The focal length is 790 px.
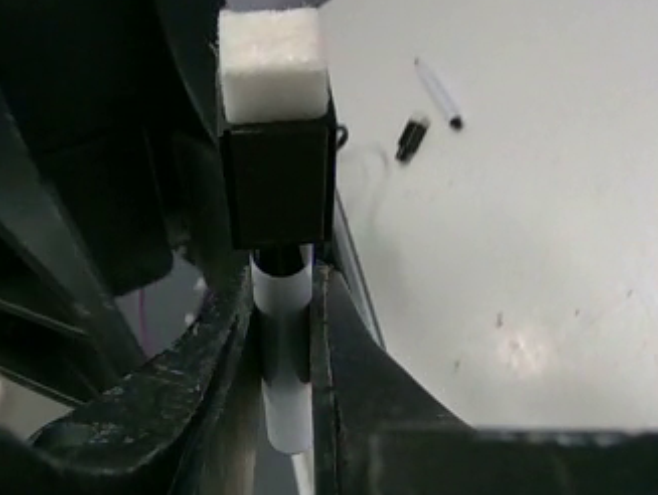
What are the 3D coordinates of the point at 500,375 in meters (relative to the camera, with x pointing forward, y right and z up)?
(0.513, 0.109, -0.081)

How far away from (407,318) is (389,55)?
0.25 m

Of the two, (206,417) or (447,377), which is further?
(447,377)

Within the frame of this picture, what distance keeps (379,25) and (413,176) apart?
174 millimetres

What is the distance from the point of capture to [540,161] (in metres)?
0.56

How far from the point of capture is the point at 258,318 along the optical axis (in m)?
0.12

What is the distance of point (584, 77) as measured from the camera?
0.56 meters

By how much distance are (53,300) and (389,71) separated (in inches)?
20.78

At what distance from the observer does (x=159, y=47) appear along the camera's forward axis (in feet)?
0.67

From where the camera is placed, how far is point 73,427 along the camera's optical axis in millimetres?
79

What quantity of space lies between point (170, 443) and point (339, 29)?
2.306 feet

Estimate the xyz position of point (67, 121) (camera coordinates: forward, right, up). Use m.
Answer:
(0.205, -0.069, 0.033)

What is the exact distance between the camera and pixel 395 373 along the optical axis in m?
0.10

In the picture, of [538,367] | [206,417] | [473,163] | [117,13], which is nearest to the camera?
[206,417]

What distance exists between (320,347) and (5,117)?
0.11 meters

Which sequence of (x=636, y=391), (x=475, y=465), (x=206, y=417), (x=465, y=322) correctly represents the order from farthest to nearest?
(x=465, y=322)
(x=636, y=391)
(x=206, y=417)
(x=475, y=465)

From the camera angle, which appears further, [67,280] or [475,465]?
[67,280]

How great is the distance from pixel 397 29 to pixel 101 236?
52.3cm

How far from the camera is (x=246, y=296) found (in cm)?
12.8

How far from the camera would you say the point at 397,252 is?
597mm

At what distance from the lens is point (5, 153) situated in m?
0.17

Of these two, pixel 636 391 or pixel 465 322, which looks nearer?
pixel 636 391

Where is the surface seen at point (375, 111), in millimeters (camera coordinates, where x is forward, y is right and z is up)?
(667, 39, 116)
